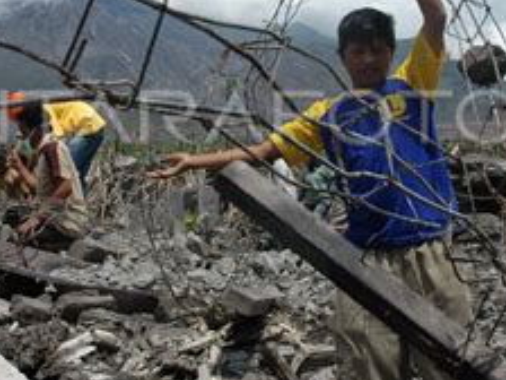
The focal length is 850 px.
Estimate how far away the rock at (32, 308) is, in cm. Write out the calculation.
Endpoints: (10, 307), (53, 312)
Actual size ≈ 24.7 cm
Apparent size = √((53 − 10)² + (312 − 307)²) = 43 px
Distance from the camera = focal length × actual size ÷ apparent size = 850 × 24.7 ÷ 43 = 488.3 cm
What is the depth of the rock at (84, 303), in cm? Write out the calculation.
Endpoints: (57, 315), (112, 295)
Actual size ≈ 33.4 cm
Apparent size = √((112 − 57)² + (315 − 295)²) = 59 px
Distance from the camera = focal length × actual size ÷ apparent size = 850 × 33.4 ÷ 59 = 481.2 cm
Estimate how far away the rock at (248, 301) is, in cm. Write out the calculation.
Endpoints: (221, 295), (282, 298)
Actual size ≈ 29.5 cm
Apparent size = √((282 − 221)² + (298 − 295)²) = 61 px
Distance from the camera = focal length × actual size ÷ apparent size = 850 × 29.5 ÷ 61 = 411.1 cm
